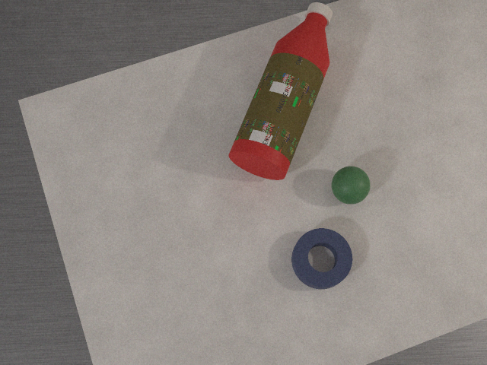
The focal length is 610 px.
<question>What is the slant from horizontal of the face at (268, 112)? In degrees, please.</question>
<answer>13</answer>
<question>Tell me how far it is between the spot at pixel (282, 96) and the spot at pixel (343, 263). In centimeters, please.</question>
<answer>19.2</answer>
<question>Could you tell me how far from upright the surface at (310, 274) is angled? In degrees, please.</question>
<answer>90</answer>
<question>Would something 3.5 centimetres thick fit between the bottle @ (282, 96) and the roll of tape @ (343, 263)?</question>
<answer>yes</answer>
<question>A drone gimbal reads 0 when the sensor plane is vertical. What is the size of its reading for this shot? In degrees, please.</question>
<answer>73</answer>
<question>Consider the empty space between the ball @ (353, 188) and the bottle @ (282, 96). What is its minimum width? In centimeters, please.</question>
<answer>5.0</answer>
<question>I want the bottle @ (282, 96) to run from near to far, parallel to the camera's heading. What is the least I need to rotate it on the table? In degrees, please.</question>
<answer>18</answer>
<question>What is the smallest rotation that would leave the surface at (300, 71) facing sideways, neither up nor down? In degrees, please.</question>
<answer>76</answer>
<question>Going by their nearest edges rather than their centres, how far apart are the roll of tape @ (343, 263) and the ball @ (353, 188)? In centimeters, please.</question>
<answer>3.4</answer>
